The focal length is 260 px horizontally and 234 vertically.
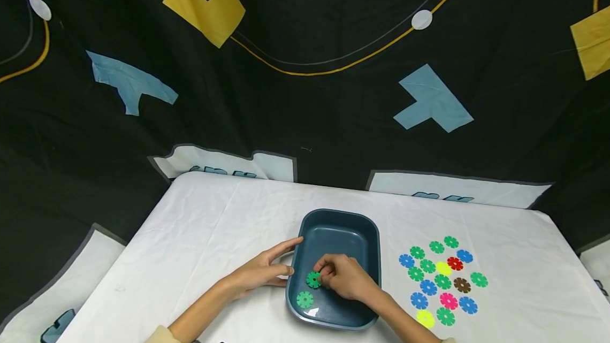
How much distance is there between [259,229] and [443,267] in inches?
16.20

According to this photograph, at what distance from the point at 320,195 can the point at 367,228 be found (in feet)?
0.591

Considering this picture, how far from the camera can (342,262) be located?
18.52 inches

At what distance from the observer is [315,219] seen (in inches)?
22.57

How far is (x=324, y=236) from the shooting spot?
611 millimetres

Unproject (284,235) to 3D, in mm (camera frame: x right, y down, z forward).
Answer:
(-47, 164, 609)

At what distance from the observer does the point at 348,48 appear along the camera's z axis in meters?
0.396

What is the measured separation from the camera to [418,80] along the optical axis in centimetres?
43.8

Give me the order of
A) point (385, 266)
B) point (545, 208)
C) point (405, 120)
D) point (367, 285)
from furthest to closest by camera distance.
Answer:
point (545, 208) → point (385, 266) → point (405, 120) → point (367, 285)

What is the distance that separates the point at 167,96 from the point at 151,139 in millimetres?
123

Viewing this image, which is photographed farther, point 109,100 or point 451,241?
point 451,241

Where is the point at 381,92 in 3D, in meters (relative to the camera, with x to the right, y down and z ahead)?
(0.137, -0.158, 0.458)

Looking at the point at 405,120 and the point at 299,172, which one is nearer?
the point at 405,120

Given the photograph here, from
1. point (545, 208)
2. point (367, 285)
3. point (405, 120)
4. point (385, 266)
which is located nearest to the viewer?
point (367, 285)

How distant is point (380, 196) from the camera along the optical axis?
27.89 inches

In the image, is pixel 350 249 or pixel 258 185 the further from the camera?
pixel 258 185

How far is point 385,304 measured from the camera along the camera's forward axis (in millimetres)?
411

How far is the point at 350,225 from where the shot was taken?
57.2cm

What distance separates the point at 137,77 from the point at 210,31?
17.6cm

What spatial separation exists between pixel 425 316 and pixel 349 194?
32.8 cm

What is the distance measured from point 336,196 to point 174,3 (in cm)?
55.3

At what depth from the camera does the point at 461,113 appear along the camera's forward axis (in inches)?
18.83

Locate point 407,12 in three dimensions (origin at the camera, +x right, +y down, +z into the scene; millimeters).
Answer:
(146, -253, 361)
